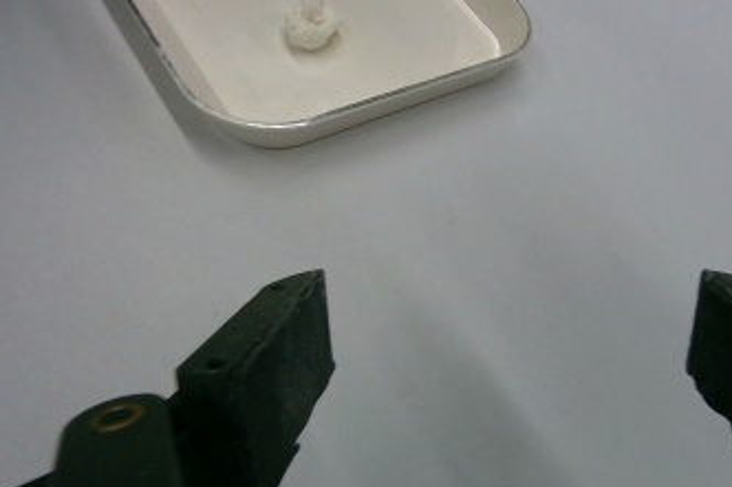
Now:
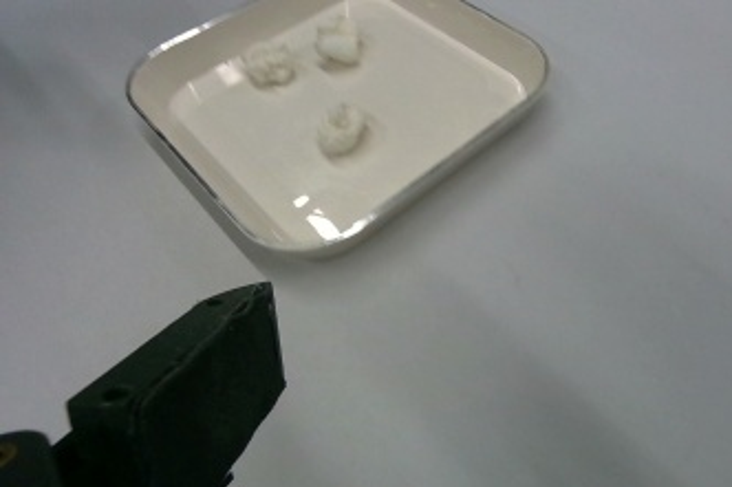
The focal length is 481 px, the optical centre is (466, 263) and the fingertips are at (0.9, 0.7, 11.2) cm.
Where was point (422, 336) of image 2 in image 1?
[346, 248]
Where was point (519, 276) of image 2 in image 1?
[453, 219]
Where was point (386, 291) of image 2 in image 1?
[319, 196]
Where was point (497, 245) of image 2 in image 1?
[439, 185]
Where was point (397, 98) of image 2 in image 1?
[376, 15]
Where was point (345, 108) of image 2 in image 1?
[322, 4]
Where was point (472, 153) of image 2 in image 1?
[438, 89]
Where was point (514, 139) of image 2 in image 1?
[481, 93]
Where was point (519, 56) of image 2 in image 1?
[504, 15]
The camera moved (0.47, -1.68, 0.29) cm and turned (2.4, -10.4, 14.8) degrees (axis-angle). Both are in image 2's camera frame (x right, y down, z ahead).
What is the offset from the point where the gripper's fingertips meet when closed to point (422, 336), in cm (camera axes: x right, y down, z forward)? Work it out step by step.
Same point in image 1: (346, 248)
Lens distortion: small
Corrected for the turn = (346, 248) rotated by (-2.4, 10.4, -14.8) degrees = (437, 287)
Parallax in y = 287 - 336 = -49 px
Pixels from centre = 287 - 263 = 24 px
Depth = (focal length * move down - pixels from centre * move ahead) / parallax = (481 * (-1.68) - 24 * 0.29) / (-49) = (-808.08 - 6.96) / (-49) = -815.04 / (-49) = 16.6 cm
Right of the camera = (x - centre x) * depth / focal length = (422 - 466) * 16.6 / 481 = -1.5 cm
Down from the camera = (y - centre y) * depth / focal length = (336 - 263) * 16.6 / 481 = 2.5 cm
Offset = (right, down, depth) - fingertips = (-1.5, 2.5, 16.6) - (0.9, 0.7, 11.2) = (-2.4, 1.8, 5.4) cm
Would the fingertips close on that exact spot? no
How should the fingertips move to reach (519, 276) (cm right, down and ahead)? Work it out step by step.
Same point in image 1: (453, 219)
Lens distortion: small
Corrected for the turn = (453, 219) rotated by (-2.4, 10.4, -14.8) degrees = (531, 232)
Parallax in y = 232 - 276 = -44 px
Pixels from centre = 232 - 263 = -31 px
Depth = (focal length * move down - pixels from centre * move ahead) / parallax = (481 * (-1.68) - (-31) * 0.29) / (-44) = (-808.08 - (-8.99)) / (-44) = -799.09 / (-44) = 18.2 cm
Right of the camera = (x - centre x) * depth / focal length = (519 - 466) * 18.2 / 481 = 2.0 cm
Down from the camera = (y - centre y) * depth / focal length = (276 - 263) * 18.2 / 481 = 0.5 cm
Offset = (right, down, depth) - fingertips = (2.0, 0.5, 18.2) - (0.9, 0.7, 11.2) = (1.1, -0.2, 7.0) cm
Would the fingertips close on that exact spot? no
